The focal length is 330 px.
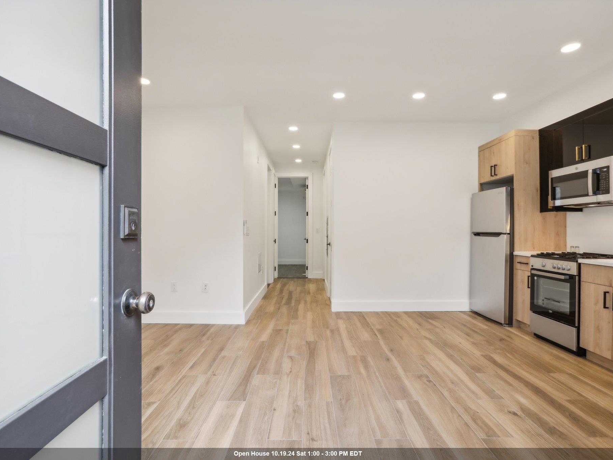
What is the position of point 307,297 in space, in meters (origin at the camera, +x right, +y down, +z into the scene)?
(0.00, 1.08, 5.27)

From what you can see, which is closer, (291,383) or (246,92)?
(291,383)

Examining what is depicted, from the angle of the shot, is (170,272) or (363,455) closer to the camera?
(363,455)

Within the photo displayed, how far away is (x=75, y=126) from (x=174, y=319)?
371cm

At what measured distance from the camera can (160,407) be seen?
202cm

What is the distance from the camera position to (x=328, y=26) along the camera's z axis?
238 centimetres

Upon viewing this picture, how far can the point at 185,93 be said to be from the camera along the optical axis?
11.5 feet

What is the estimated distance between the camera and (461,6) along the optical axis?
86.3 inches

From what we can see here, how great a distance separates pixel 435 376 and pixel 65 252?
2575mm

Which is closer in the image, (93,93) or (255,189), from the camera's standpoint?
(93,93)

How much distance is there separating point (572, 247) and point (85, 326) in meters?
4.39

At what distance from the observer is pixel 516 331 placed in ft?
11.8

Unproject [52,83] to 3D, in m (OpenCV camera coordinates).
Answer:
(-0.43, -0.25, 0.54)

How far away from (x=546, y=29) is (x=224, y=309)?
12.7 feet

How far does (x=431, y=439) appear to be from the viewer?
175cm

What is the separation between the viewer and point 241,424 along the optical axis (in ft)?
6.11

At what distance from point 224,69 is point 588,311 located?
378cm

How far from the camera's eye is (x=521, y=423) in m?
1.90

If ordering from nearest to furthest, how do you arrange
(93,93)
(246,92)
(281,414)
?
(93,93), (281,414), (246,92)

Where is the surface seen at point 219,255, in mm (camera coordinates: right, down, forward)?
(-1029, 303, 3884)

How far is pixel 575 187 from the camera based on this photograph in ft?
10.4

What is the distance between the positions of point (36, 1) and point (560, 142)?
419 centimetres

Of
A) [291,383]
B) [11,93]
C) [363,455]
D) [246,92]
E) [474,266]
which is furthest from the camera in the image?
[474,266]
